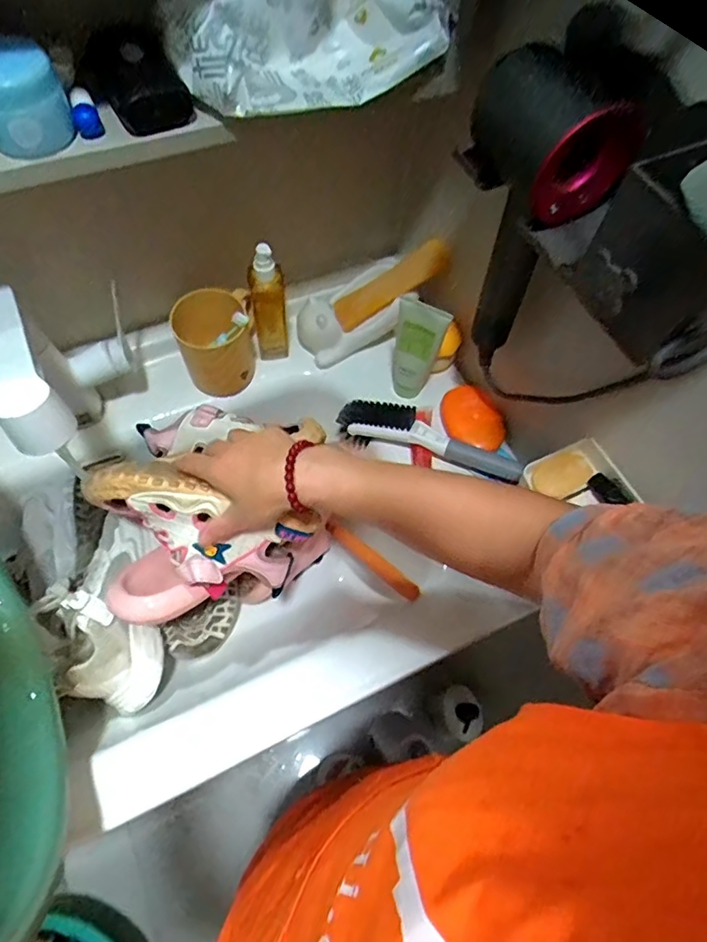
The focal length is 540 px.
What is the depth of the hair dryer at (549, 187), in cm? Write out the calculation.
Opposite edges: (638, 110), (473, 338)
Physical size across the view ~ 23.1 cm
Apparent size = sqrt((638 - 473)**2 + (338 - 110)**2) = 281 px
Depth = focal length * physical size / apparent size = 540 * 23.1 / 281 = 44.4 cm
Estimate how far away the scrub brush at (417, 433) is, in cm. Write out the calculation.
Opposite edges: (339, 412), (522, 466)
Physical size across the view ~ 22.4 cm
Apparent size = sqrt((522 - 339)**2 + (466 - 412)**2) = 191 px
Depth = focal length * physical size / apparent size = 540 * 22.4 / 191 = 63.3 cm
